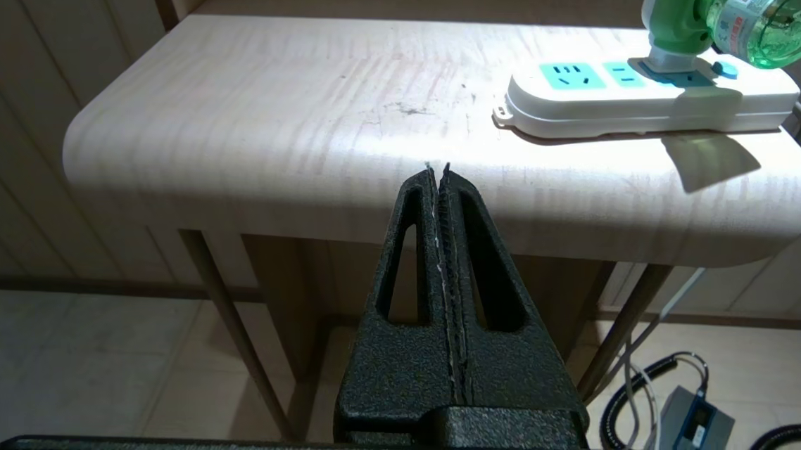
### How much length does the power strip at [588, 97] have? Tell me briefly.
It comes to about 0.166 m.

